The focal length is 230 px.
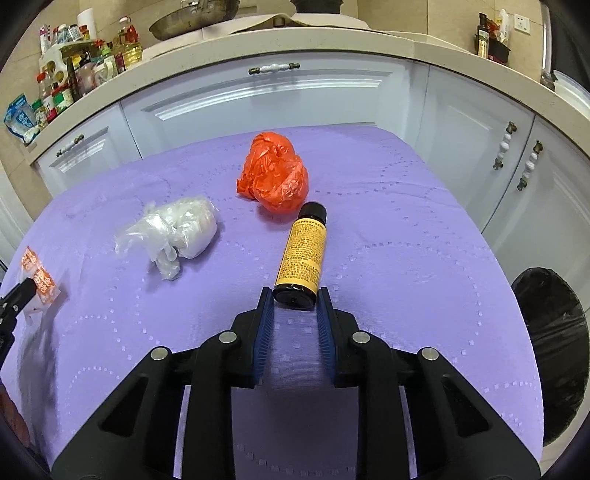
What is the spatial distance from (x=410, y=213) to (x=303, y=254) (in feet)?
0.355

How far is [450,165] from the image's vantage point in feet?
1.625

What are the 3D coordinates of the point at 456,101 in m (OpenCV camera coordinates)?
(0.403, -0.344, 0.385)

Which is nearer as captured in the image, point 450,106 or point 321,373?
point 321,373

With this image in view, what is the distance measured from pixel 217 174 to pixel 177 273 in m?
0.129

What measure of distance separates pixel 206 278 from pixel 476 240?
0.714 feet

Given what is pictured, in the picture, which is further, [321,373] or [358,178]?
[358,178]

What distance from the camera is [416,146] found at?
0.617 m

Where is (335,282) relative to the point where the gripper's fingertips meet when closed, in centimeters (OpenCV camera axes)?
(2.3, -1.0, 0.7)

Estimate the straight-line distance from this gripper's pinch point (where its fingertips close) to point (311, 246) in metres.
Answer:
0.033

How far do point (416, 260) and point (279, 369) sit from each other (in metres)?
0.113

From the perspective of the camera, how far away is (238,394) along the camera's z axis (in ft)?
0.316

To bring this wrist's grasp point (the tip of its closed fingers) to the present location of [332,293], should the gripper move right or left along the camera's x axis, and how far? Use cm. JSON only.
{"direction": "right", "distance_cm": 2.0}

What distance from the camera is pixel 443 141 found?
1.609ft

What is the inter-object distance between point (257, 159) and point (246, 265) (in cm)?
8.3

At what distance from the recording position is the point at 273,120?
52.5cm

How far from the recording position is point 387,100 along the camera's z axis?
548 mm

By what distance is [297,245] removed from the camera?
0.129 metres

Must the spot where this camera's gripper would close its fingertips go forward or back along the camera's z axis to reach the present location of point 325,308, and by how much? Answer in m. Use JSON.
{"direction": "back", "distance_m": 0.027}

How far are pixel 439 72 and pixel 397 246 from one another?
1.929 ft

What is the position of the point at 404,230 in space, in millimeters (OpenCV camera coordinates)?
(83, -6, 161)

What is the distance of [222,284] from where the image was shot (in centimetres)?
14.2

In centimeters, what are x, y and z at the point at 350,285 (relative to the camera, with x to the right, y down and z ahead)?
(3.3, 2.9, 13.4)

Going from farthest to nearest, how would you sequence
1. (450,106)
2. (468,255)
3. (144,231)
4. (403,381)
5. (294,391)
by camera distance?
(450,106)
(468,255)
(144,231)
(294,391)
(403,381)

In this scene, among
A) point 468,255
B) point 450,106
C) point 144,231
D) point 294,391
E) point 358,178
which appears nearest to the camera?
point 294,391

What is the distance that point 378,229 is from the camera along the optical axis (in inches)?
6.39
